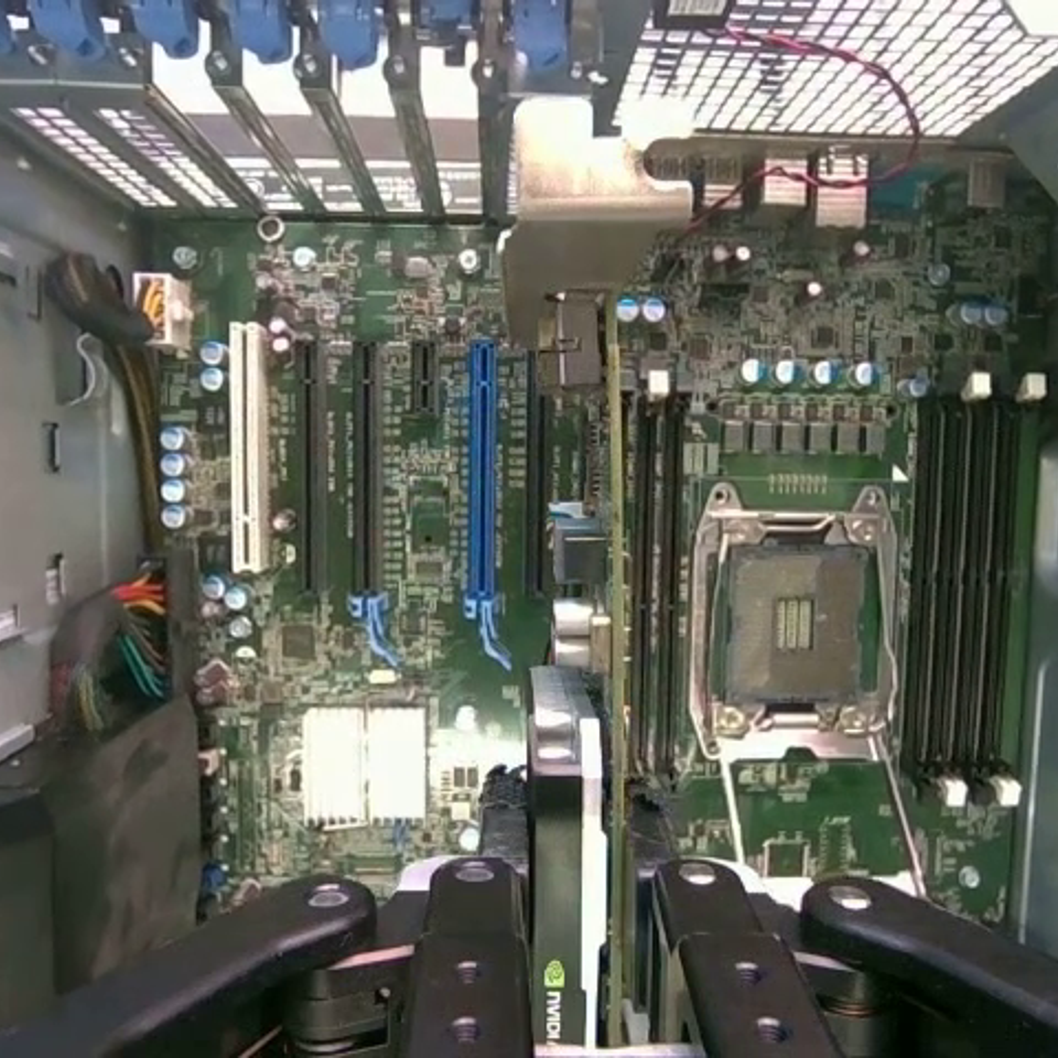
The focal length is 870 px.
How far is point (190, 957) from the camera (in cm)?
8.8
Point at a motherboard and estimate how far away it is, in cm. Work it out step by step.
Location: (375, 463)
Endpoints: (165, 526), (1024, 548)
Apparent span = sqrt((1024 - 165)^2 + (548 - 526)^2) = 859 px
Real span ≈ 31.3 cm
Distance = focal length * real span / apparent span = 870 * 31.3 / 859 = 31.7 cm
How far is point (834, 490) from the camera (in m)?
0.32
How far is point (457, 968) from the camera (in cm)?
8.5
